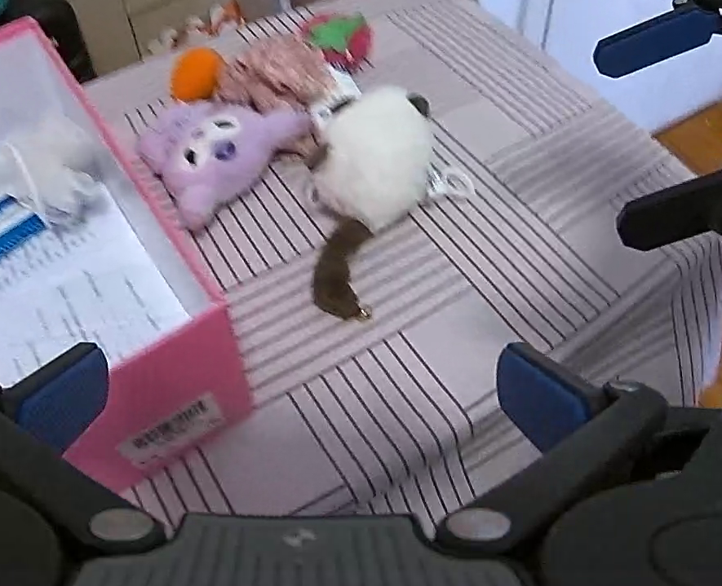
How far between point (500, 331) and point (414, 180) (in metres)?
0.10

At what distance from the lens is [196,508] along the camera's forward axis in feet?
0.93

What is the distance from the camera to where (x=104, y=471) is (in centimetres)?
25.5

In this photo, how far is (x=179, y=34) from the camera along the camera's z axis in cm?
119.2

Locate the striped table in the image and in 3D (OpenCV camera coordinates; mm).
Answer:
(557, 160), at (145, -93, 422)

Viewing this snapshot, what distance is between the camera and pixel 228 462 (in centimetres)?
29.9

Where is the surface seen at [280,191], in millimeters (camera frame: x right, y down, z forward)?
(-54, -67, 401)

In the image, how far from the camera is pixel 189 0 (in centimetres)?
116.8

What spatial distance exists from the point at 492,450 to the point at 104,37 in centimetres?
114.5

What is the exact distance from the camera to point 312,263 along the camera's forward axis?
369 mm

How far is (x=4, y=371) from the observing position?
31.5 cm

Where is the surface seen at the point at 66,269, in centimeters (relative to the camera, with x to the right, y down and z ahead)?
(-18.6, -1.1, 35.6)

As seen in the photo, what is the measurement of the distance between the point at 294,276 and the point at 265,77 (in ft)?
0.46

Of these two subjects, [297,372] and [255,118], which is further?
[255,118]

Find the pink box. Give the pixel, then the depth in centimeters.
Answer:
[157, 387], 23.1 centimeters

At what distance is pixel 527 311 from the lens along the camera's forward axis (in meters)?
0.35

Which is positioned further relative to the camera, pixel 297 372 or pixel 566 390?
pixel 297 372

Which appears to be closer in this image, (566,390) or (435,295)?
(566,390)

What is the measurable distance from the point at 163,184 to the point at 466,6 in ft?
1.12
